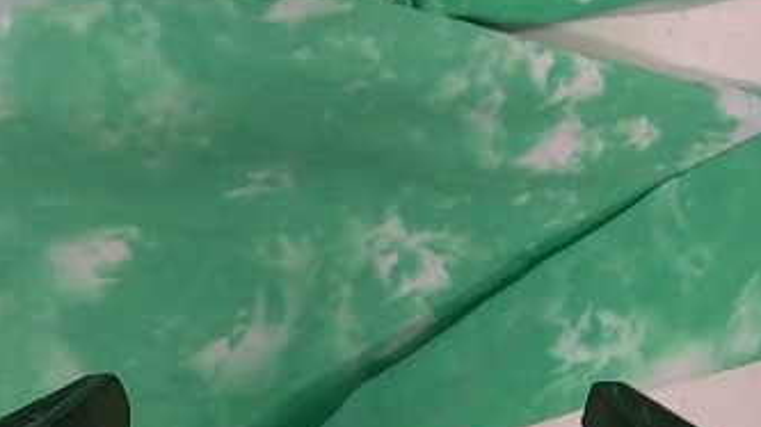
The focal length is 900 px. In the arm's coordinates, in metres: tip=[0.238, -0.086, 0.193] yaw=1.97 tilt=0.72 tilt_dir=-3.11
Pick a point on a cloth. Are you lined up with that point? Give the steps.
Cloth: at (81, 62)
Spot straight below the gripper: (230, 239)
Gap right in the image: about -0.044 m
Gap up in the image: about 0.057 m
Image right, in the arm's axes = (cos(yaw), sin(yaw)) = (cos(1.97), sin(1.97)) = (-0.389, 0.921)
Image up, in the arm's axes = (-sin(yaw), cos(yaw)) = (-0.921, -0.389)
Move = gap right * image right + gap up * image up = -0.044 * (-0.389, 0.921) + 0.057 * (-0.921, -0.389) = (-0.035, -0.063) m
Target = tip + move = (0.238, -0.086) + (-0.035, -0.063) = (0.203, -0.149) m
Distance to move = sqrt((-0.035)^2 + (-0.063)^2) = 0.072 m
Lined up (within 0.02 m)? 0.072 >= 0.02, so no
